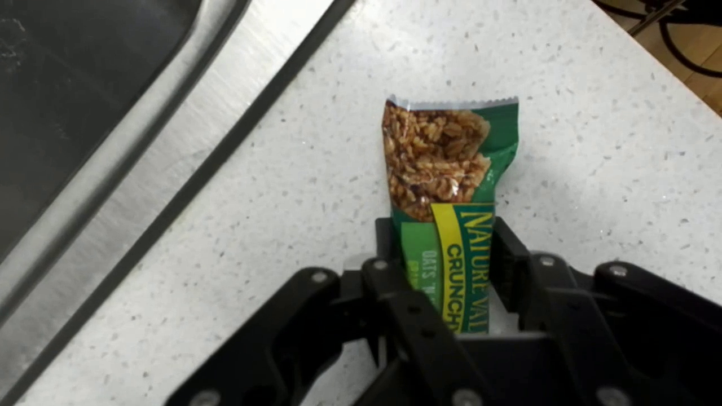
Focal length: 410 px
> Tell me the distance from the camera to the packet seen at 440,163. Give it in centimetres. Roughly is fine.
16cm.
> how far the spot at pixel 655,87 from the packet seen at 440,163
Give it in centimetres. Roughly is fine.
10cm.
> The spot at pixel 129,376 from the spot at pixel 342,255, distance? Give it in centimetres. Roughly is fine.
12cm.
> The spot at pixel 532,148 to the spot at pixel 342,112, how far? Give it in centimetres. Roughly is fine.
8cm.
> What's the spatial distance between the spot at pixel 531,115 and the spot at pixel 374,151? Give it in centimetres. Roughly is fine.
7cm.
